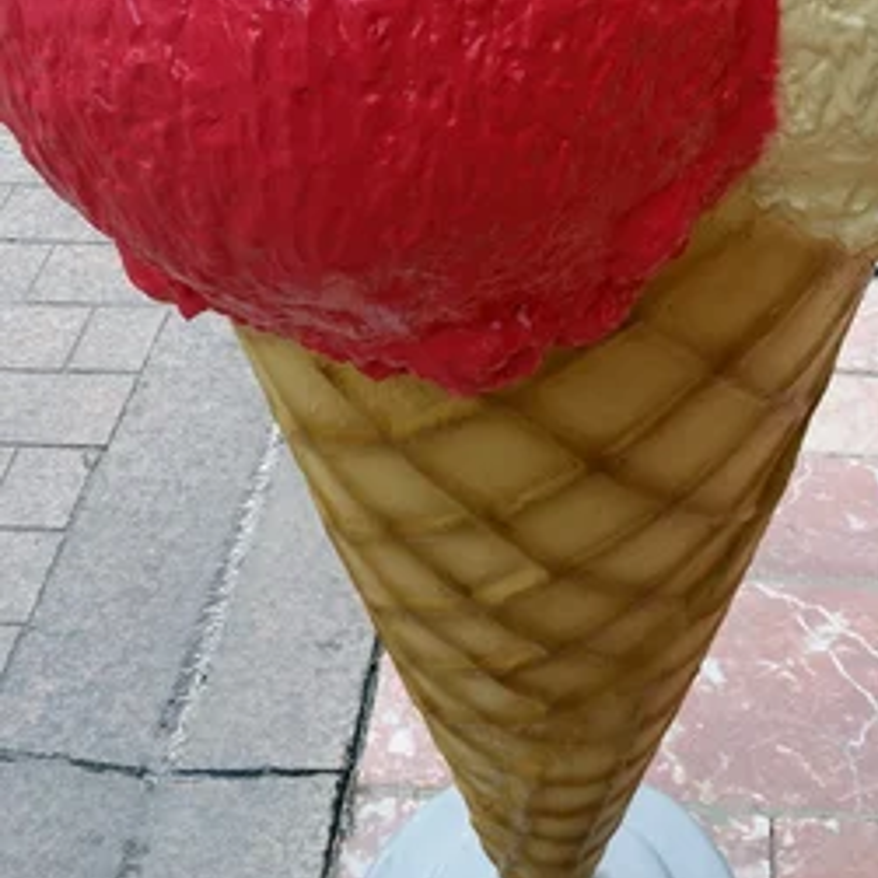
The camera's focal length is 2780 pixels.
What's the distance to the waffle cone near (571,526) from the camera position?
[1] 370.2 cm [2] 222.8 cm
[2]
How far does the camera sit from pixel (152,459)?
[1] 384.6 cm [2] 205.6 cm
[1]
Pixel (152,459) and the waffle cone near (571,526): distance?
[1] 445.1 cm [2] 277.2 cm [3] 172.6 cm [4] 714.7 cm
[3]
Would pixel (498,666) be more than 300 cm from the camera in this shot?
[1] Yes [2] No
[2]
